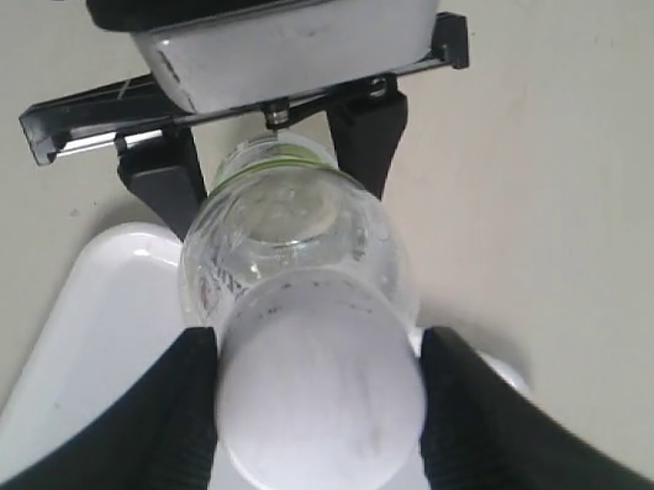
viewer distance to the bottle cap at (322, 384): 9.7 cm
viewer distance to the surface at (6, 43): 32.2 cm
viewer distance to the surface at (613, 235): 39.1 cm
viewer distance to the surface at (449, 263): 36.3 cm
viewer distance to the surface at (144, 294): 32.1 cm
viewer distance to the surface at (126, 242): 31.7 cm
